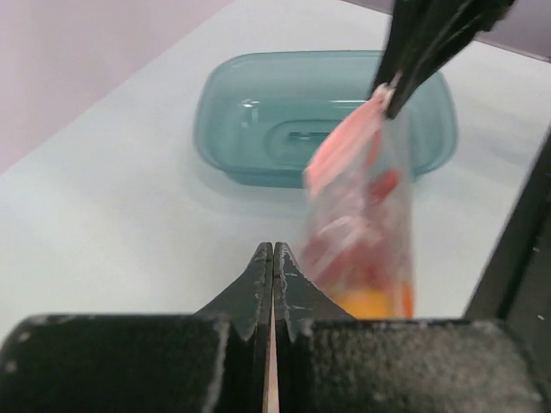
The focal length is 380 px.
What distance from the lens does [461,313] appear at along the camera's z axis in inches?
17.49

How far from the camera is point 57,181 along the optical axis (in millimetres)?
602

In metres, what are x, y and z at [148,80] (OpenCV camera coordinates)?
(-0.249, -0.245, 0.730)

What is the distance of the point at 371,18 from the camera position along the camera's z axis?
79.2cm

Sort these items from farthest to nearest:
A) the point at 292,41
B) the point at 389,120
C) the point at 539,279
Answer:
the point at 292,41, the point at 539,279, the point at 389,120

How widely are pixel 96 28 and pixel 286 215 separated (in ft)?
1.541

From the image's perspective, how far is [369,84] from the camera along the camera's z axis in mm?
627

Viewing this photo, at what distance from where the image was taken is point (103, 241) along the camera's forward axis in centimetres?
53.3

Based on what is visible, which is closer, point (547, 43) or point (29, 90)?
point (29, 90)

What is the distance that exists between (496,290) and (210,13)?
779mm

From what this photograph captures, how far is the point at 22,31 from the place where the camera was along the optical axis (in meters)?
0.555

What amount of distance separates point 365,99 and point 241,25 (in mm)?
356

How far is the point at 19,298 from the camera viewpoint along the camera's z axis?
49.2 centimetres

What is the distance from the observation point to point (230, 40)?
785 mm

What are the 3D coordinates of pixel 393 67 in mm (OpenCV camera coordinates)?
(73, -87, 232)

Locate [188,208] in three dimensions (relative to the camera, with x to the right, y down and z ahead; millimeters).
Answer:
(-129, 3, 555)

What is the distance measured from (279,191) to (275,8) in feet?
1.667

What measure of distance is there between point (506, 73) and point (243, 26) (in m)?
0.528

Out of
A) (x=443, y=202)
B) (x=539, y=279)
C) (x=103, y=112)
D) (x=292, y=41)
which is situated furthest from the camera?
(x=292, y=41)

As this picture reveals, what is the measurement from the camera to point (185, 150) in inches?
24.43

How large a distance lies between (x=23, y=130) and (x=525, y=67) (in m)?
0.888

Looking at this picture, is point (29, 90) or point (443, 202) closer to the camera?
point (443, 202)

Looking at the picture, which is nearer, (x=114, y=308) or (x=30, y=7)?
(x=114, y=308)
